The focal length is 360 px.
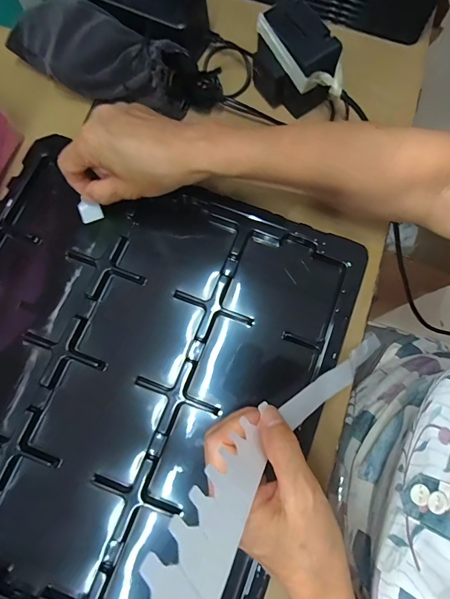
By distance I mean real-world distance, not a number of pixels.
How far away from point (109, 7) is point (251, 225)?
285 millimetres

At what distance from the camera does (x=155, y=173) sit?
0.29 metres

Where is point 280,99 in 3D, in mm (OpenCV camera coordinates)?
(62, -221, 394)

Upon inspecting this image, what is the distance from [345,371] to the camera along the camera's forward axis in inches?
12.00

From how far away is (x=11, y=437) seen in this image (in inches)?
12.02

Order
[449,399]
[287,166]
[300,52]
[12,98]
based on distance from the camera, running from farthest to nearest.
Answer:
[12,98]
[300,52]
[287,166]
[449,399]

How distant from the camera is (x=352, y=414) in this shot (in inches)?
15.63

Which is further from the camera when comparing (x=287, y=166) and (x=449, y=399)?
(x=287, y=166)

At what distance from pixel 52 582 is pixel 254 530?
189 millimetres

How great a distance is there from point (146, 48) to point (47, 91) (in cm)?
14.1

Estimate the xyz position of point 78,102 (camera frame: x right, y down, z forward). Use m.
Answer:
(-0.160, -0.219, 0.408)

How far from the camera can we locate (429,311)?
3.425 feet

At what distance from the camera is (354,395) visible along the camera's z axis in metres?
0.42

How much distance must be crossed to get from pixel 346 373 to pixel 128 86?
0.34 metres

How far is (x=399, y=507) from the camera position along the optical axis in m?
0.24

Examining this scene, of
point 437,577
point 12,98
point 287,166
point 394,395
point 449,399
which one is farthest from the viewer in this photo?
point 12,98

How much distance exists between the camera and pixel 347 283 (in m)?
0.33

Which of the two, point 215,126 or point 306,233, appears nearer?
point 215,126

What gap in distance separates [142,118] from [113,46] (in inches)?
4.88

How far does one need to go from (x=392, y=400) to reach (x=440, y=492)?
148mm

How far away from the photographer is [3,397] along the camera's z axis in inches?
16.56

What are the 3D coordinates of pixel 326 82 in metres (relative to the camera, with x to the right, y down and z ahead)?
(0.100, -0.212, 0.344)

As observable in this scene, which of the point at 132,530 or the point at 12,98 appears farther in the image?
the point at 12,98
